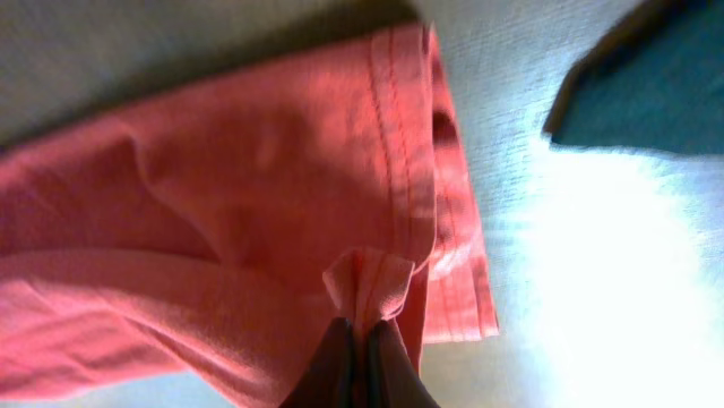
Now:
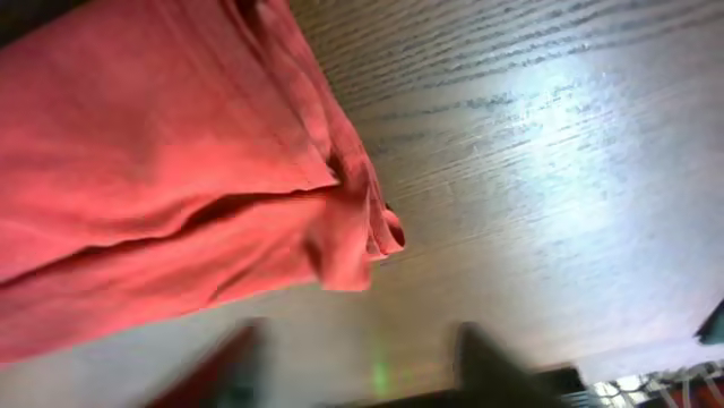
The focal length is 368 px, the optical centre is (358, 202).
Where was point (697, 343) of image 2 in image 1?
out of view
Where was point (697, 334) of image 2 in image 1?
out of view
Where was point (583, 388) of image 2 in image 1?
out of view
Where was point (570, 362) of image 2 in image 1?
out of view
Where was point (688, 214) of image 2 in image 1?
out of view
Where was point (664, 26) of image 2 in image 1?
out of view
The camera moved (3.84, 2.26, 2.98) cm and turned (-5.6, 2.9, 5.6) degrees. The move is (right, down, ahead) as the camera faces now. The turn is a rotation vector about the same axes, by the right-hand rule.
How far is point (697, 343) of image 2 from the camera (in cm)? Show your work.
Same point in image 1: out of view, so can't triangulate
Depth ≈ 32.2 cm
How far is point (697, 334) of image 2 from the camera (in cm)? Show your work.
Same point in image 1: out of view, so can't triangulate
Depth ≈ 30.8 cm
